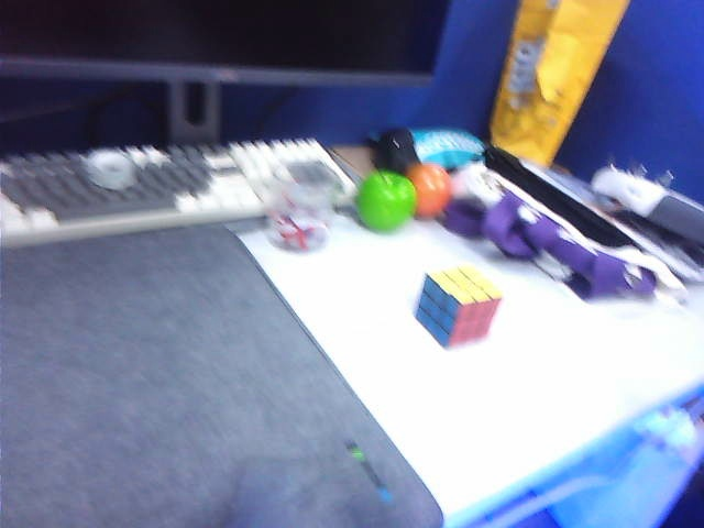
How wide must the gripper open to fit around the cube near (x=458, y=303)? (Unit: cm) 7.3
